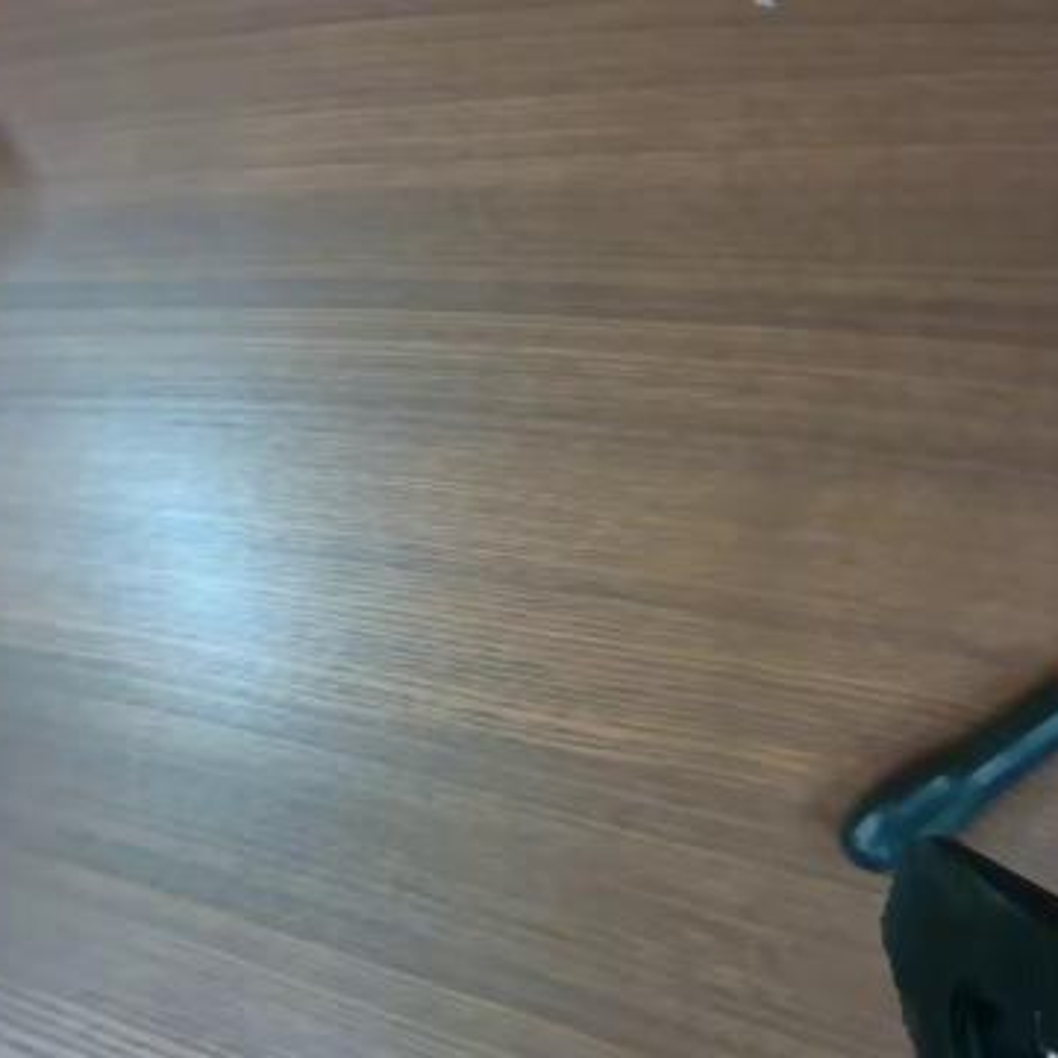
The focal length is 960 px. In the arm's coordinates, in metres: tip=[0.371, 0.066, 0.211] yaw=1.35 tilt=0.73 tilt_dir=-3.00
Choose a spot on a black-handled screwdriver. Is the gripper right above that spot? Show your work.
Black-handled screwdriver: pixel (933, 794)
Spot straight below the gripper: (637, 802)
Error right in the image ≈ 0.082 m
Error up in the image ≈ 0.003 m
Image right, in the arm's axes = (cos(yaw), sin(yaw)) = (cos(1.35), sin(1.35)) = (0.219, 0.976)
Image up, in the arm's axes = (-sin(yaw), cos(yaw)) = (-0.976, 0.219)
Move = error right * image right + error up * image up = 0.082 * (0.219, 0.976) + 0.003 * (-0.976, 0.219) = (0.015, 0.081) m
New position = tip + move = (0.371, 0.066) + (0.015, 0.081) = (0.386, 0.147) m
Length of the move = sqrt(0.015^2 + 0.081^2) = 0.082 m
Lined up (within 0.02 m)? 0.082 >= 0.02, so no
